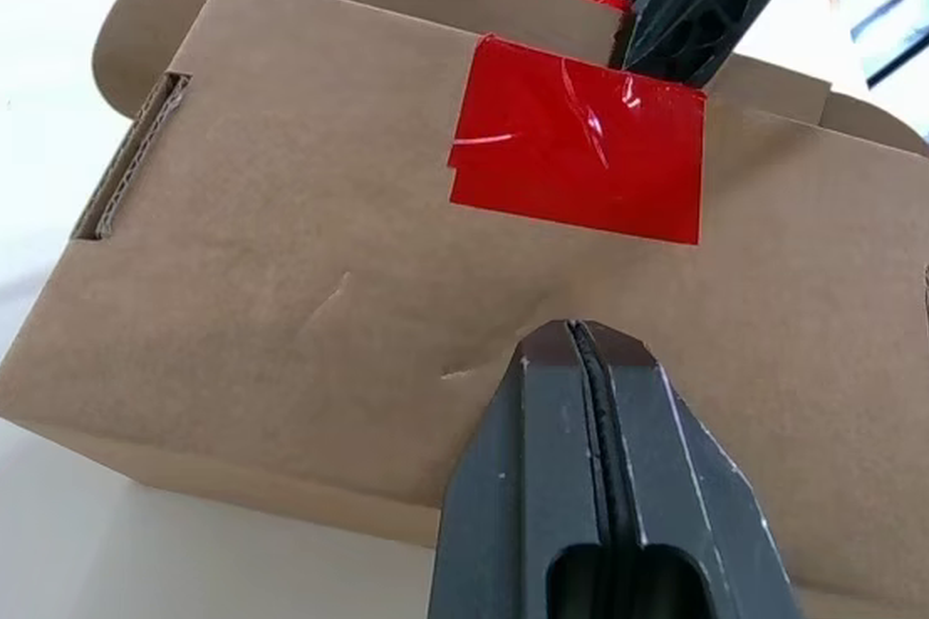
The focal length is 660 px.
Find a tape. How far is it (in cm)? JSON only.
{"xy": [577, 150], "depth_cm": 11.8}
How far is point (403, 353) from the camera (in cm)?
9.5
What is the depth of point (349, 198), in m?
0.105
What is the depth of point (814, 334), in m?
0.110
